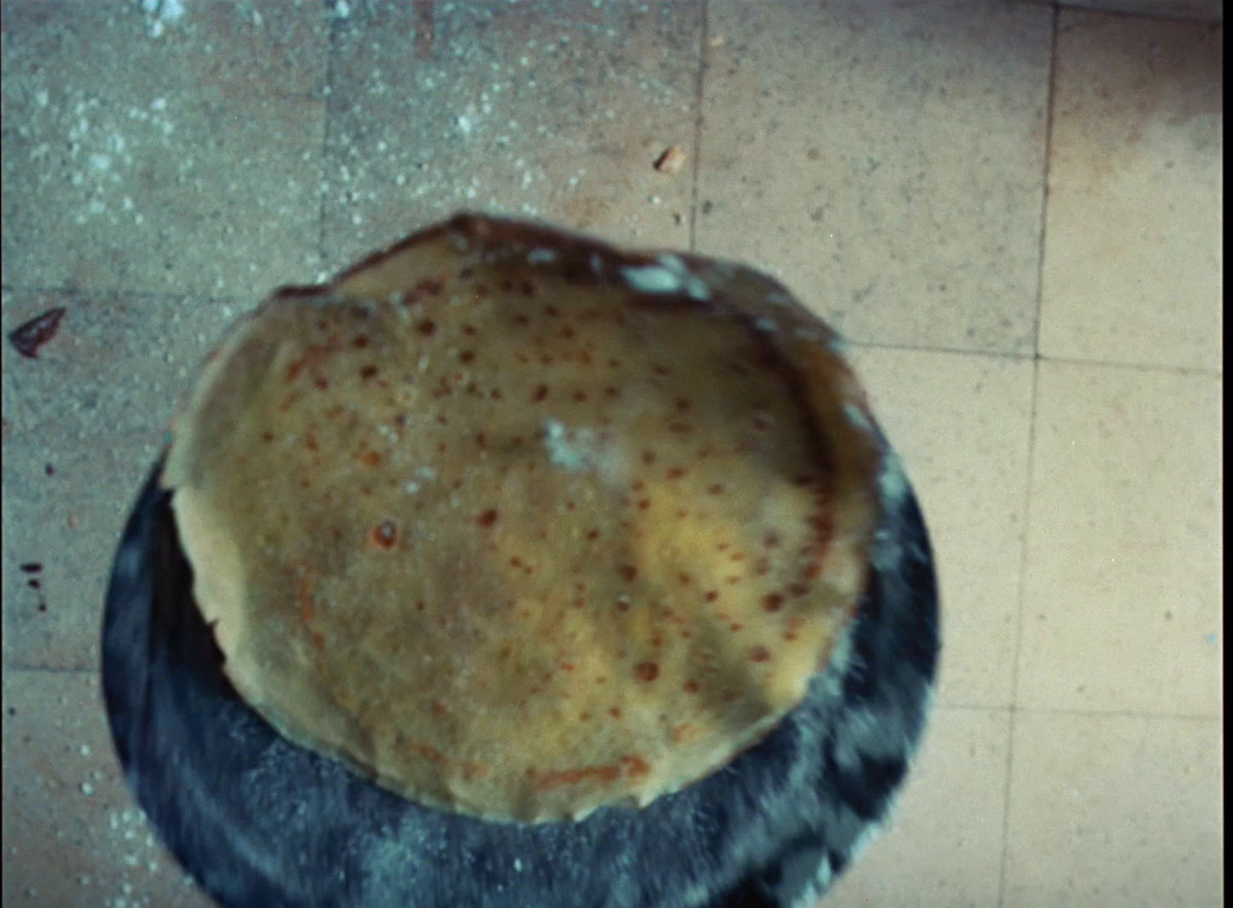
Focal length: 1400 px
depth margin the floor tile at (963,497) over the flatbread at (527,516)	28.1 cm
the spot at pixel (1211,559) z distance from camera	104.6 cm
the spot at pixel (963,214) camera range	101.4 cm
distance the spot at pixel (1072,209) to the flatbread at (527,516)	52.6 cm
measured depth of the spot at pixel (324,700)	70.2 cm
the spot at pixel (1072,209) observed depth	102.9 cm
